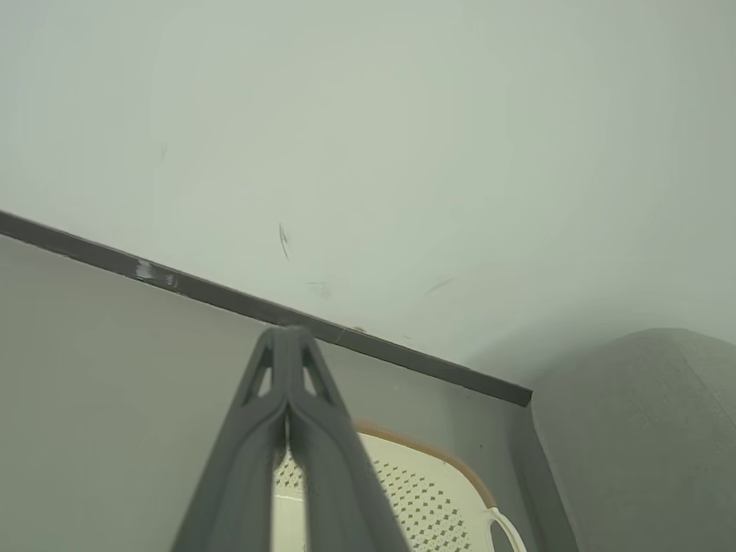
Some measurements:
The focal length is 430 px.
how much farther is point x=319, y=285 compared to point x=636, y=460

Just about 6.6 in.

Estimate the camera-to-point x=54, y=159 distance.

It's 21.6 in away.

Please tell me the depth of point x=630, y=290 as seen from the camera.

Maybe 28.4 in.

